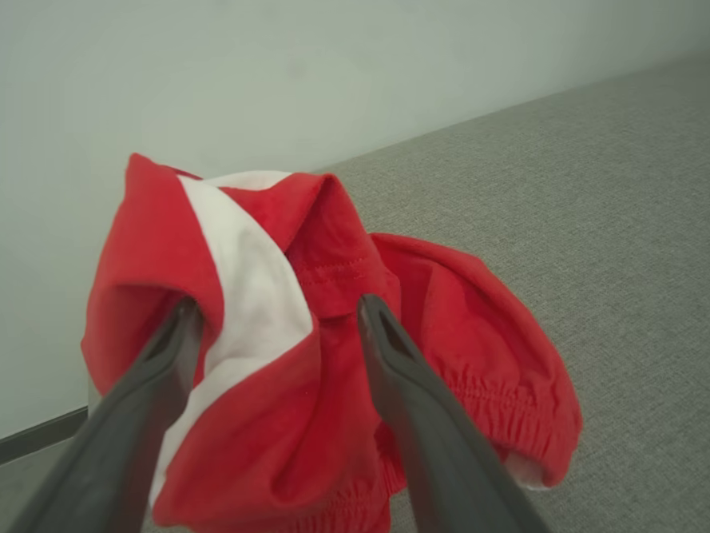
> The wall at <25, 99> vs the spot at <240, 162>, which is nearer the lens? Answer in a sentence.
The wall at <25, 99> is closer.
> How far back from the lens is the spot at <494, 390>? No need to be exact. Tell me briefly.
Approximately 5 inches.
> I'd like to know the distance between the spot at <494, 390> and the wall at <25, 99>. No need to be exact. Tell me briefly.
Looks like 15 inches.
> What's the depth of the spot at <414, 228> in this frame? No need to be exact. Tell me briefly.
Close to 11 inches.
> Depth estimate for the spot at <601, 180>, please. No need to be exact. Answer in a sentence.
That's 12 inches.
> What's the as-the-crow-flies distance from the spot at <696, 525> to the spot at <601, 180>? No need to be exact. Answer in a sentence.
That's roughly 9 inches.
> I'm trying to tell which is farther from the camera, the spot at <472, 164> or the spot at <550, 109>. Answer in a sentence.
The spot at <550, 109> sits farther back.
